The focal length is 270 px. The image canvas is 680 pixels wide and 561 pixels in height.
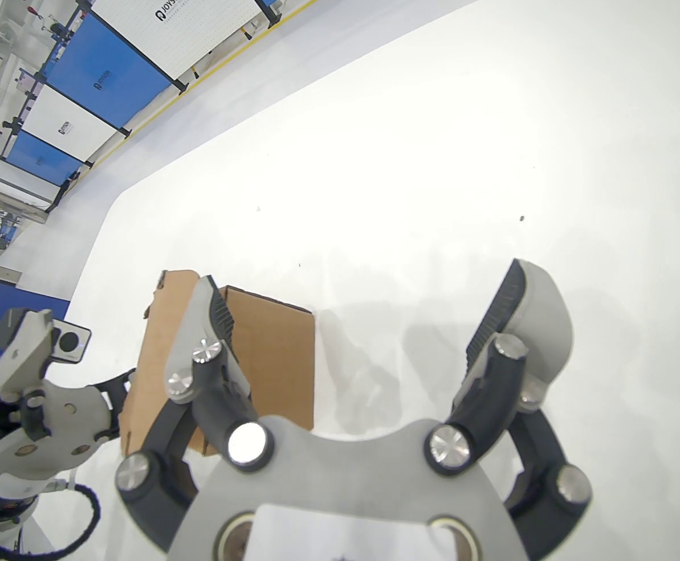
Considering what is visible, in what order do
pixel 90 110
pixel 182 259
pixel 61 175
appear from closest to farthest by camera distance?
pixel 182 259 → pixel 90 110 → pixel 61 175

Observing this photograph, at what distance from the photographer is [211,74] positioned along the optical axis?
287.4cm

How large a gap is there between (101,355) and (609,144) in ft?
1.939

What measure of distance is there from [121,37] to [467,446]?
443.6cm

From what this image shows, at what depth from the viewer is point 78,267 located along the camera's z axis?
2809mm

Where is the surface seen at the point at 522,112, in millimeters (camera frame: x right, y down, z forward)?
(135, -122, 185)

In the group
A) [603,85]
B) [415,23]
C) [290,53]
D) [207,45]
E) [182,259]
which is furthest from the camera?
[207,45]

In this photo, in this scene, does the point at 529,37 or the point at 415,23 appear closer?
the point at 529,37

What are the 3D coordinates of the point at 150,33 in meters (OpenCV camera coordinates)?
(-2.044, -2.650, 2.625)

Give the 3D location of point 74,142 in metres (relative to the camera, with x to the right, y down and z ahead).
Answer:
(-4.058, -2.087, 3.844)

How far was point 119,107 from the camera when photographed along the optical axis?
349.3 centimetres

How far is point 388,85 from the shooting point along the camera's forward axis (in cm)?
26.8

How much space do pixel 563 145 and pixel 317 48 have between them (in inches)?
92.74

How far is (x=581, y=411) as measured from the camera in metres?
0.125

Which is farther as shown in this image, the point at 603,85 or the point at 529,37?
the point at 529,37

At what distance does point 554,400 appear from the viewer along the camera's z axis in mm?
132

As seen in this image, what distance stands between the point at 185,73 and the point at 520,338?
177.18 inches

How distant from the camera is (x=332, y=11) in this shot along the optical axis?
76.93 inches

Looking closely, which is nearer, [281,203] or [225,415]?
[225,415]

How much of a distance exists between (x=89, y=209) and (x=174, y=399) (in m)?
4.747

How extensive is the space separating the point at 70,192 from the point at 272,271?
6.273 metres

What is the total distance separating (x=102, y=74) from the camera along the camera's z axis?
3.016 metres

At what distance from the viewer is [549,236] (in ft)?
0.505
